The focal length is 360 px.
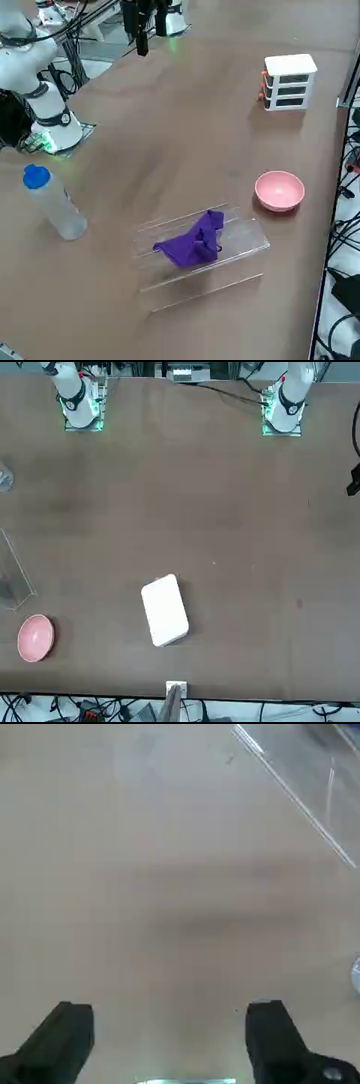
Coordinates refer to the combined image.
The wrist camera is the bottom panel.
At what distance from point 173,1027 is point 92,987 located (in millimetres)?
168

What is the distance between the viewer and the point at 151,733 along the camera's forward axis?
531 mm

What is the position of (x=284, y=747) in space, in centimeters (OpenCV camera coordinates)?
(15.6, -23.4, 52.1)

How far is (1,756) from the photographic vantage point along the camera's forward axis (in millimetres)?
558

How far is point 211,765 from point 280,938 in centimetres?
30.5

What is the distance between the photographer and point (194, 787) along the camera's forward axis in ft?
1.798

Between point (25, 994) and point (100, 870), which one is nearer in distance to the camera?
point (100, 870)

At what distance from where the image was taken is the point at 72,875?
0.605m

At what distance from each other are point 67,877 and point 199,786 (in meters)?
0.266

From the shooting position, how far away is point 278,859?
1.864 feet

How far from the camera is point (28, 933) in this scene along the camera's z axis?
2.104ft

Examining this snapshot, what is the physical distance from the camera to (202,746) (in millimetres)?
531

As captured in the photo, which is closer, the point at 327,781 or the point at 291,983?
the point at 327,781

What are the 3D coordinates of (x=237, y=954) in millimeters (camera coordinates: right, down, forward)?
(100, 88, 621)

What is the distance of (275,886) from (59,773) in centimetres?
38.6

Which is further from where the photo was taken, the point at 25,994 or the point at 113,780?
the point at 25,994

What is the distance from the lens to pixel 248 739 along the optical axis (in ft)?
1.714
